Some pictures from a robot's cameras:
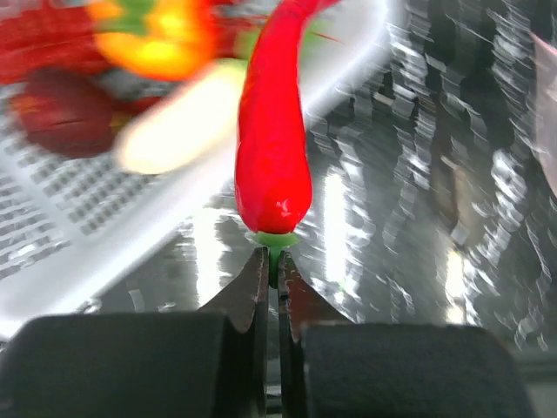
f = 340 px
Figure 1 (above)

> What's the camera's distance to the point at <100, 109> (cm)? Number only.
24.2
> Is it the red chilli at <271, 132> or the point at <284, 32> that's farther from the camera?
point at <284, 32>
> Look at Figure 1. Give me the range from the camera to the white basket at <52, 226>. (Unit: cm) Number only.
30.0
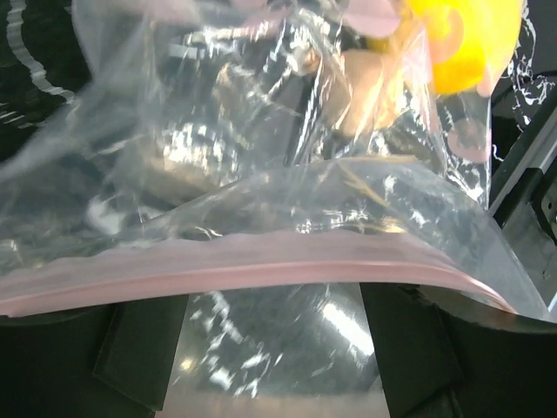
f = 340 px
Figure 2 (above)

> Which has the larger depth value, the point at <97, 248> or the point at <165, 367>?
point at <97, 248>
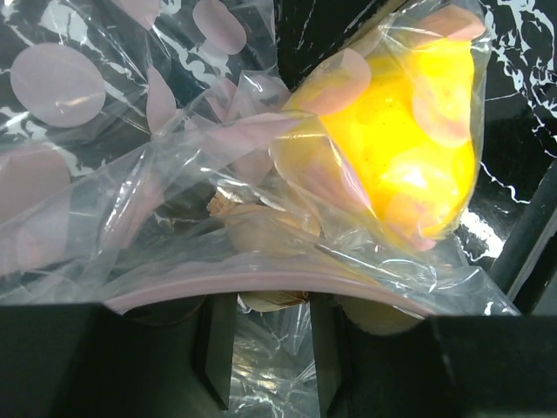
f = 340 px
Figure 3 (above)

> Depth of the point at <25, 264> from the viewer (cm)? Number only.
14.2
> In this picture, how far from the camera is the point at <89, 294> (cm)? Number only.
14.7
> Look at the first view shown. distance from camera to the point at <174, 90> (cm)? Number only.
28.0
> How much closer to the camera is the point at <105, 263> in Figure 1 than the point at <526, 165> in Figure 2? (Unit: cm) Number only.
9.1
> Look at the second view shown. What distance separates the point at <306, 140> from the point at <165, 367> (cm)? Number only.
13.6
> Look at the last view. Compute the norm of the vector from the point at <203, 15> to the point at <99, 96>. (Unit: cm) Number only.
6.0
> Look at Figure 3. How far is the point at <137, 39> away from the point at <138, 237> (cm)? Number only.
8.8
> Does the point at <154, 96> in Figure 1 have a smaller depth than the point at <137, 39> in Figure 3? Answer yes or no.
no
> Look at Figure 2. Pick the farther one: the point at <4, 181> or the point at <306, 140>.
point at <306, 140>
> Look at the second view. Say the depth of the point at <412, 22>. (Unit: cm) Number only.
19.5
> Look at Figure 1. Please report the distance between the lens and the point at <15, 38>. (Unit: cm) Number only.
25.3
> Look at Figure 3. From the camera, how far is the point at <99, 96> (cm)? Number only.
14.7
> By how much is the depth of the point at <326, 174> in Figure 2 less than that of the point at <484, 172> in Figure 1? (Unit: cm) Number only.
13.4
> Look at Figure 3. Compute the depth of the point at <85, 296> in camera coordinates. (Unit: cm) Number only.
14.7
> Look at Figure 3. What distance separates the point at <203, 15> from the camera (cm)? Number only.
15.6
